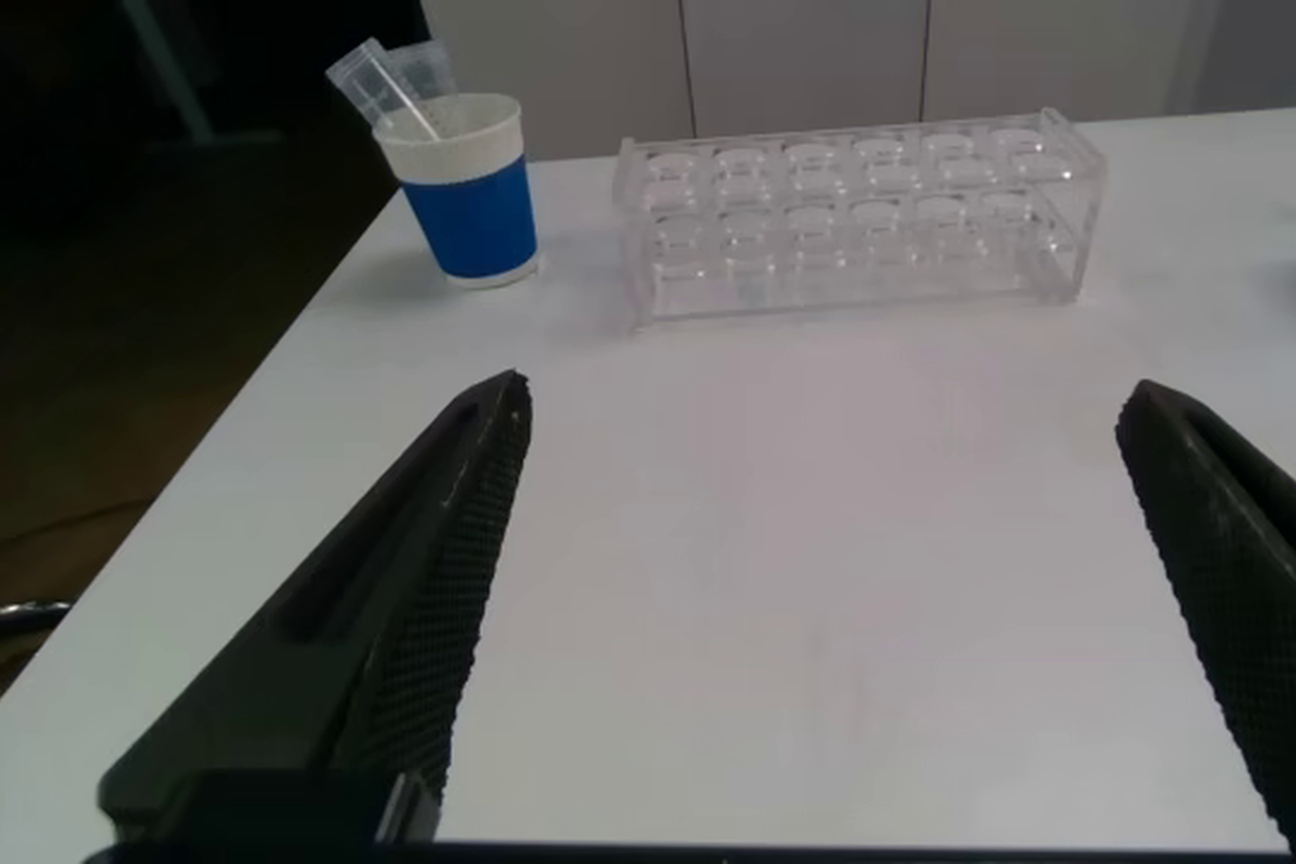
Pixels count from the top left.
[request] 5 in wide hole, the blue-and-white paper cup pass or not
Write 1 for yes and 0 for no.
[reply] 1
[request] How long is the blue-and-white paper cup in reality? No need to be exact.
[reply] 4 in
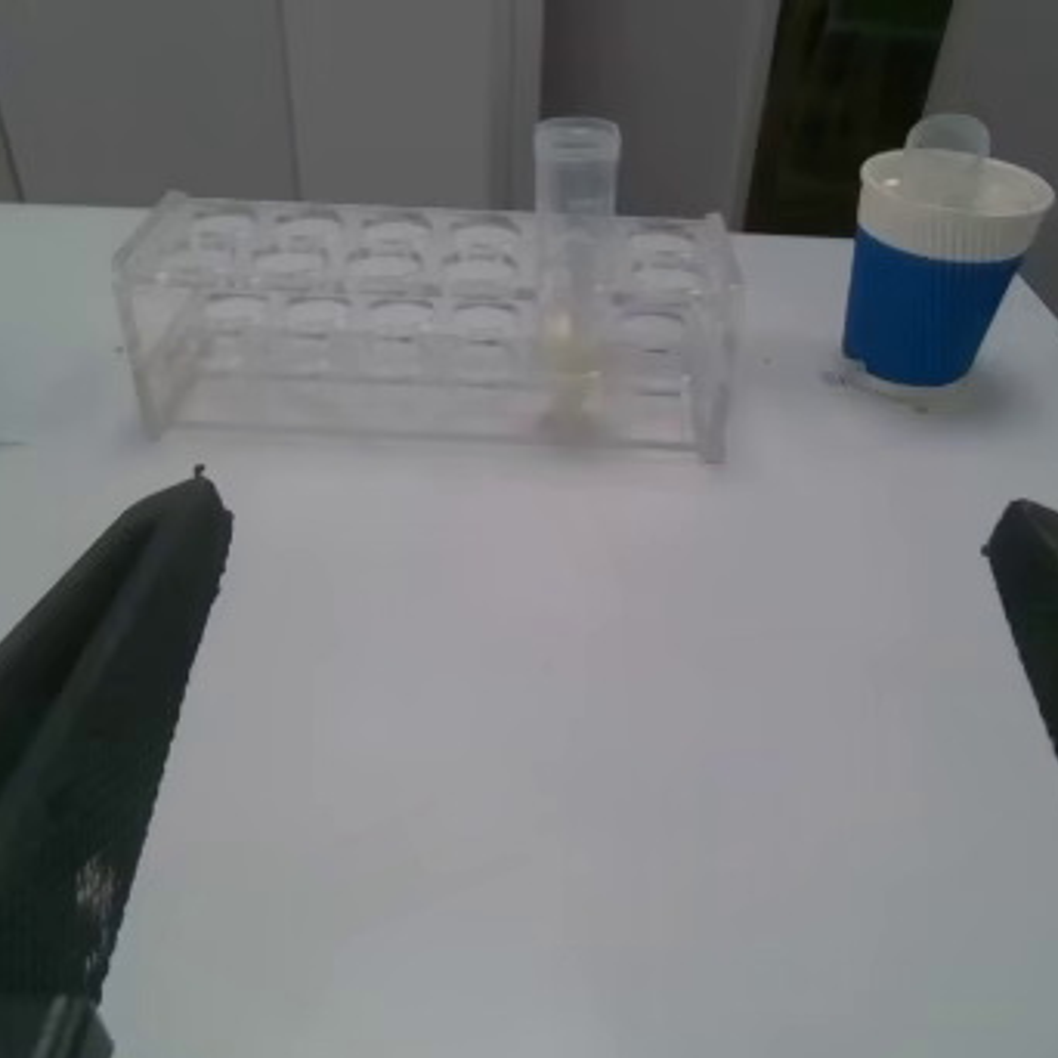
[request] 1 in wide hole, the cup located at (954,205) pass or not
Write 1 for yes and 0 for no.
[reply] 0
